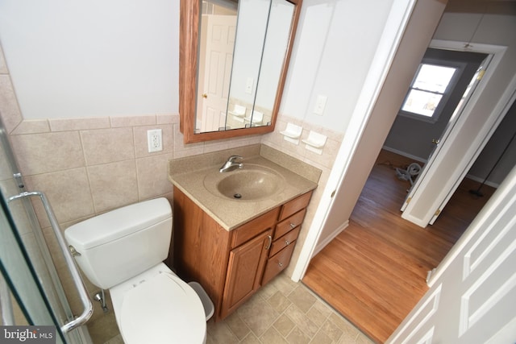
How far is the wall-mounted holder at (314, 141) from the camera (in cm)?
135.7
